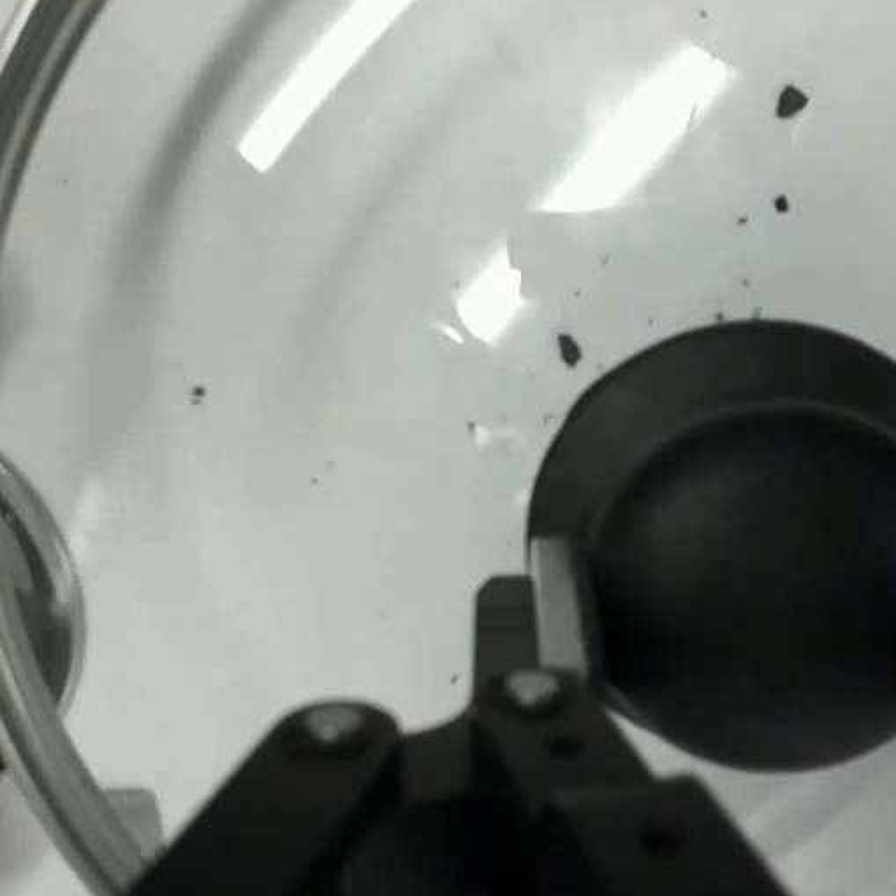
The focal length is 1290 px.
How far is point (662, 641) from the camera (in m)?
0.162
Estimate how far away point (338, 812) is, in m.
0.107
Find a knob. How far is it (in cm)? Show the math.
Position in the image: (768, 548)
Opposite edges: (675, 337), (870, 749)
Size in pixels = sqrt((870 - 675)**2 + (749 - 337)**2) = 456 px
Physical size ~ 6.2 cm
Depth = focal length * physical size / size in pixels = 1290 * 6.2 / 456 = 17.5 cm
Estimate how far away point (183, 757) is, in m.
0.293
